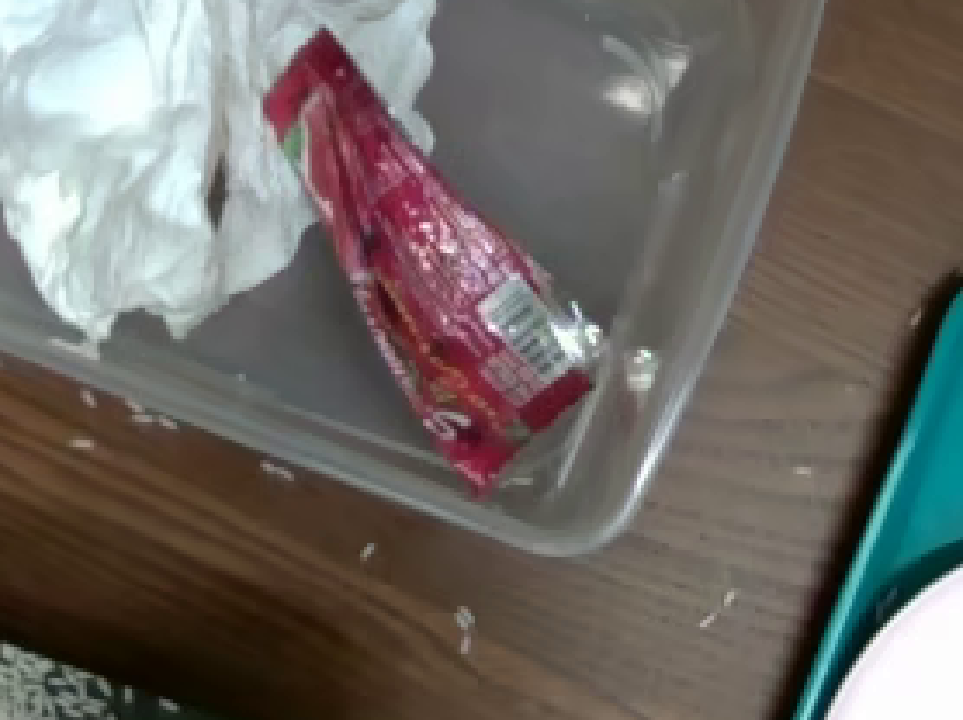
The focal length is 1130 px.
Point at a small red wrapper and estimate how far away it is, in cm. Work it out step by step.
Pixel: (483, 340)
Endpoints: (264, 106), (547, 424)
Apparent span = √((547 - 264)² + (424 - 106)²) = 426 px
True span ≈ 12.9 cm
Depth = focal length · true span / apparent span = 1130 · 12.9 / 426 = 34.2 cm
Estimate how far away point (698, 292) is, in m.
0.286
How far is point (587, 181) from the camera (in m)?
0.373
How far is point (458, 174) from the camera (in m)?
0.373
